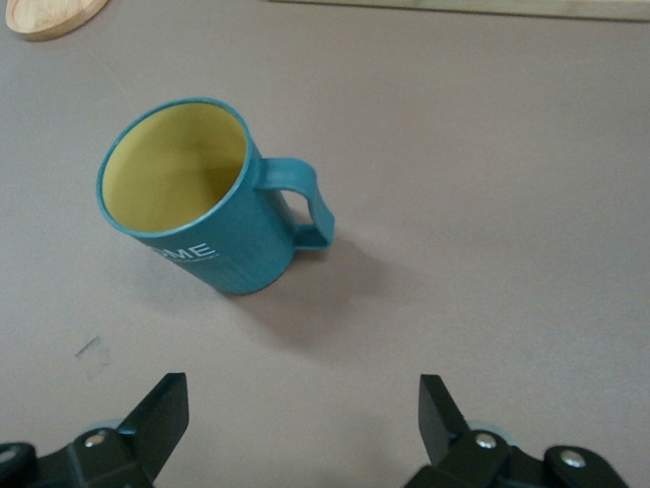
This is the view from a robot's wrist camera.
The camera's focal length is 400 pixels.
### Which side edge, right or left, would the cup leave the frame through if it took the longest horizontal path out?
right

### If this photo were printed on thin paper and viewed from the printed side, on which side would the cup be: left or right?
left

